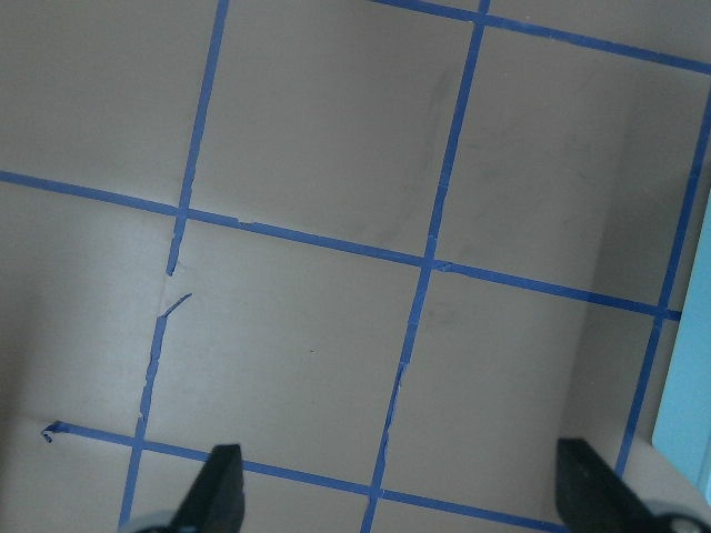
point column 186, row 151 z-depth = 50.3 centimeters
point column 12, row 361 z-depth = 51.8 centimeters
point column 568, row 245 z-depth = 51.1 centimeters
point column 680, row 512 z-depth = 53.0 centimeters
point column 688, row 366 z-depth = 48.9 centimeters
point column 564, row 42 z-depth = 49.7 centimeters
